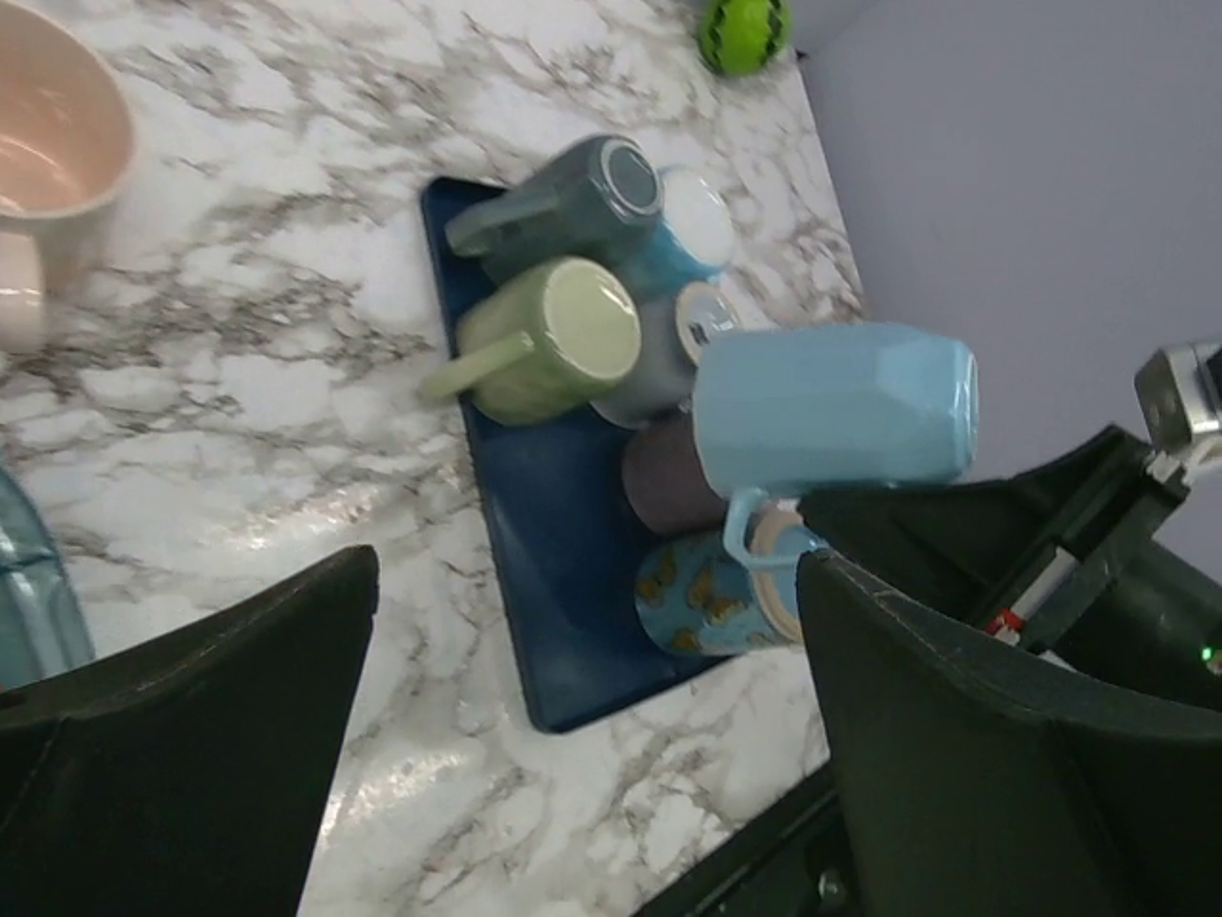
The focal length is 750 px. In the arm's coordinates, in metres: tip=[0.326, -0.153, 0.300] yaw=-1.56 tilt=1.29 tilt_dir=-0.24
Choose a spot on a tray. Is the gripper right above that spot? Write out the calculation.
Tray: at (554, 593)
Where the gripper would land: (219, 652)
Gap right in the picture ≈ 0.192 m
Gap up in the picture ≈ 0.047 m
Picture right, in the arm's axes = (cos(yaw), sin(yaw)) = (cos(-1.56), sin(-1.56)) = (0.011, -1.000)
Picture up, in the arm's axes = (-sin(yaw), cos(yaw)) = (1.000, 0.011)
Move = gap right * picture right + gap up * picture up = 0.192 * (0.011, -1.000) + 0.047 * (1.000, 0.011) = (0.049, -0.191) m
Target = tip + move = (0.326, -0.153) + (0.049, -0.191) = (0.375, -0.344) m
Distance to move = sqrt(0.049^2 + (-0.191)^2) = 0.197 m
Lined up (within 0.02 m)? 0.197 >= 0.02, so no
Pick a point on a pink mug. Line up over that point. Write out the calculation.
Pink mug: at (48, 172)
Where the gripper would land: (219, 652)
Gap right in the picture ≈ -0.108 m
Gap up in the picture ≈ 0.209 m
Picture right, in the arm's axes = (cos(yaw), sin(yaw)) = (cos(-1.56), sin(-1.56)) = (0.011, -1.000)
Picture up, in the arm's axes = (-sin(yaw), cos(yaw)) = (1.000, 0.011)
Move = gap right * picture right + gap up * picture up = -0.108 * (0.011, -1.000) + 0.209 * (1.000, 0.011) = (0.208, 0.110) m
Target = tip + move = (0.326, -0.153) + (0.208, 0.110) = (0.534, -0.043) m
Distance to move = sqrt(0.208^2 + 0.110^2) = 0.235 m
Lined up before the move (within 0.02 m)? 0.235 >= 0.02, so no
